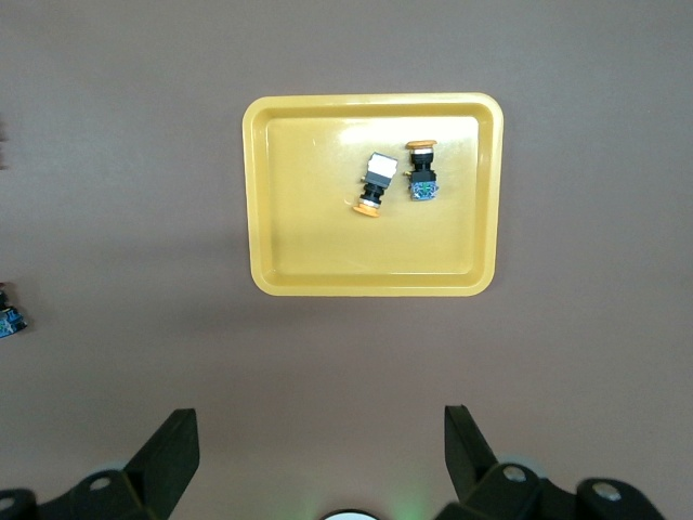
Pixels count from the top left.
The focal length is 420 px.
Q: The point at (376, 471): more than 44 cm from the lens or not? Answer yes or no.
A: yes
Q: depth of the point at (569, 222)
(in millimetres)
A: around 566 mm
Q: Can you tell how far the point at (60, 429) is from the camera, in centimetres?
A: around 68.3 cm
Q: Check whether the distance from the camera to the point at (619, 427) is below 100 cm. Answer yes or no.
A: yes
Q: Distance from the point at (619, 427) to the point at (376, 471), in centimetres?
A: around 37.8 cm
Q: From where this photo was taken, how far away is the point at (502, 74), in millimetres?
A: around 531 mm
